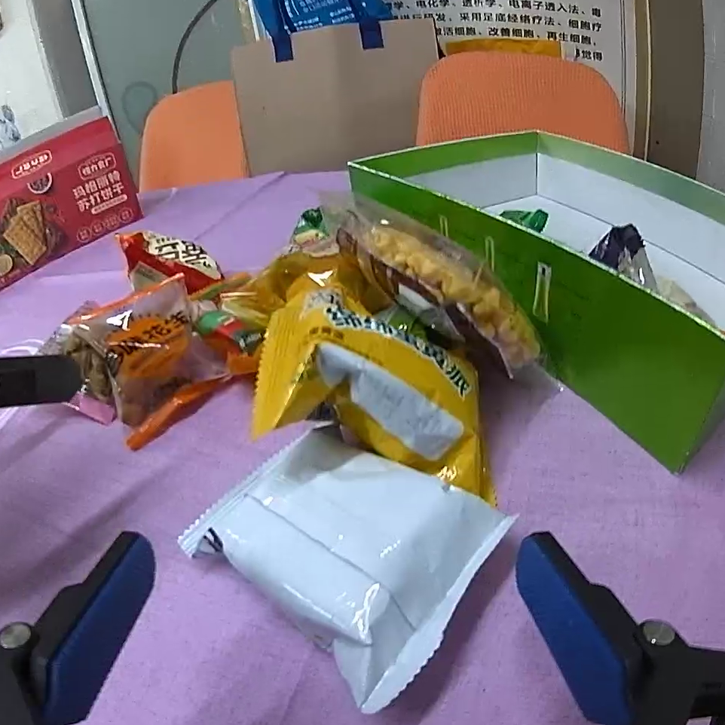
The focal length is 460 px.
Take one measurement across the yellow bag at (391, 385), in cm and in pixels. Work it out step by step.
Actual size: about 8.0 cm
Opposite edges: (263, 350), (478, 410)
Apparent size = sqrt((478 - 263)^2 + (410 - 350)^2) = 223 px
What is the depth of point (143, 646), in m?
0.144
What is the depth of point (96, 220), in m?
0.495
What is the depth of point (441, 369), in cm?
16.2
